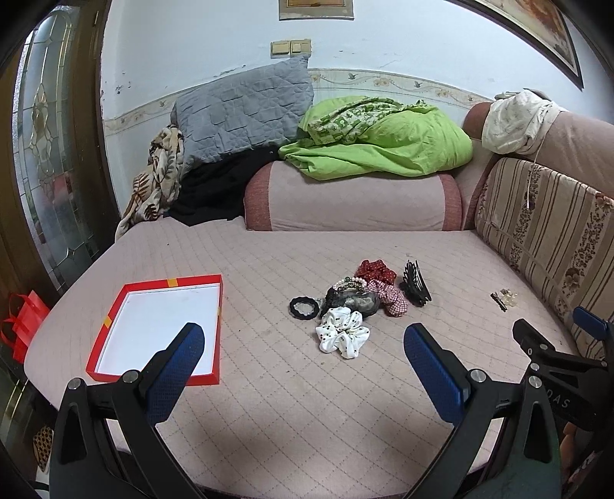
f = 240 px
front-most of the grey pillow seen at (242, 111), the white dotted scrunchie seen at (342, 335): The white dotted scrunchie
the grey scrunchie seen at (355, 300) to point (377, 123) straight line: 60.5 cm
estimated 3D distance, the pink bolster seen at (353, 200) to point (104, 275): 85.5 cm
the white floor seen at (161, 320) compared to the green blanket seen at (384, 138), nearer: The white floor
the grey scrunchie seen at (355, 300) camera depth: 39.2 cm
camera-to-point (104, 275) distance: 54.3 cm
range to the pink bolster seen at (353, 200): 74.9 cm
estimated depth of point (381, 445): 22.0 cm
